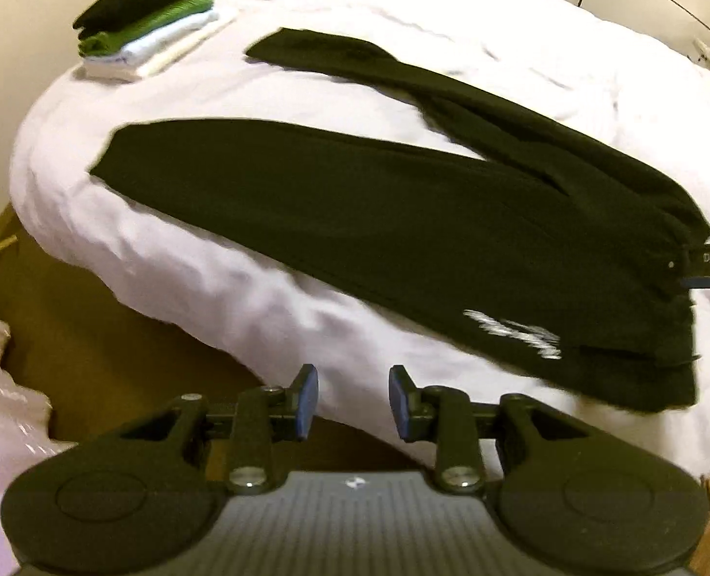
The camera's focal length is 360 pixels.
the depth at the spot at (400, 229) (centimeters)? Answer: 38.4 centimeters
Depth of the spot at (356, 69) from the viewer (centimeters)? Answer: 51.8 centimeters
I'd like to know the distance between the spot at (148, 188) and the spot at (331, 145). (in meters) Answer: 0.246 meters
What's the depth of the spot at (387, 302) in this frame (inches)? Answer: 13.9 inches
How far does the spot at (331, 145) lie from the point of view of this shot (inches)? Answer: 17.0 inches
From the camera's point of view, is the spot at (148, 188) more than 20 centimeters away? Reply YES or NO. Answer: YES
